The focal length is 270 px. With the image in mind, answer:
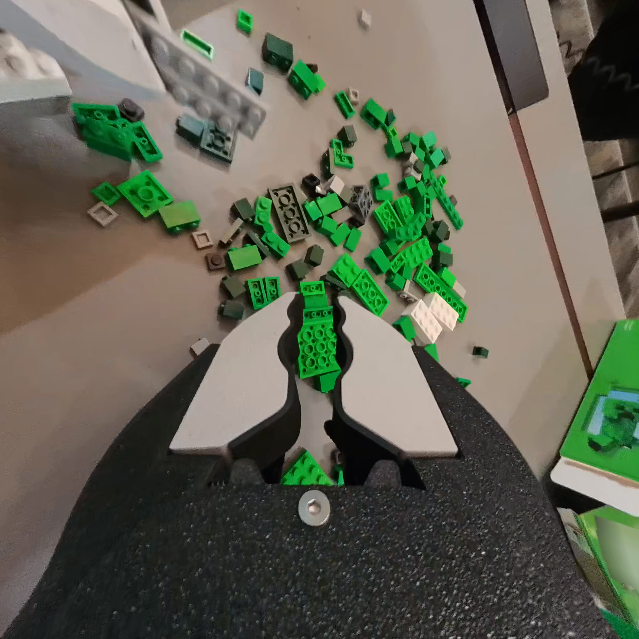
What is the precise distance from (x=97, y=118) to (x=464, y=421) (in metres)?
0.179

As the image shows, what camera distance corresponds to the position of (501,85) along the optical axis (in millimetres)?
290

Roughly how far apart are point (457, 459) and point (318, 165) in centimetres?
17.4

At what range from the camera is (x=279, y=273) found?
0.159 metres

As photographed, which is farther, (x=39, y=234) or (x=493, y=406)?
(x=493, y=406)

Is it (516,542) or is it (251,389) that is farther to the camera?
(251,389)

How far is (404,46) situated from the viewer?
215 mm

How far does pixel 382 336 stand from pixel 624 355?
465 millimetres

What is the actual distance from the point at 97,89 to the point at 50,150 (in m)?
0.035

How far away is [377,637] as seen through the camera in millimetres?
37

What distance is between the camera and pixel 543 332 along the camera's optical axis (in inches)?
12.22

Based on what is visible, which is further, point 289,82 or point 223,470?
point 289,82

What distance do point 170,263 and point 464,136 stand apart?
0.897 feet

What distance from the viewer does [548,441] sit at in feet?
1.016

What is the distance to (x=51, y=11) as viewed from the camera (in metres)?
0.063

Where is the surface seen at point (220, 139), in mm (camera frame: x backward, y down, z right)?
(-142, -94, -52)

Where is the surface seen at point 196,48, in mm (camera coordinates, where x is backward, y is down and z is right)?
(-139, -139, -64)

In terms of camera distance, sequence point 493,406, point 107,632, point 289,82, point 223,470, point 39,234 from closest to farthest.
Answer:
1. point 107,632
2. point 223,470
3. point 39,234
4. point 289,82
5. point 493,406

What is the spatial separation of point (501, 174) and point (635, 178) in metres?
3.860

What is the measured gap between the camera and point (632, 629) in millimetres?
218

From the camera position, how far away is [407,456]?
0.204ft

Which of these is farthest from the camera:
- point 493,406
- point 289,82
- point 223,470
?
point 493,406

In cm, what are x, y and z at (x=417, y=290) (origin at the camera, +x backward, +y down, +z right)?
(-21.5, -2.3, 7.6)
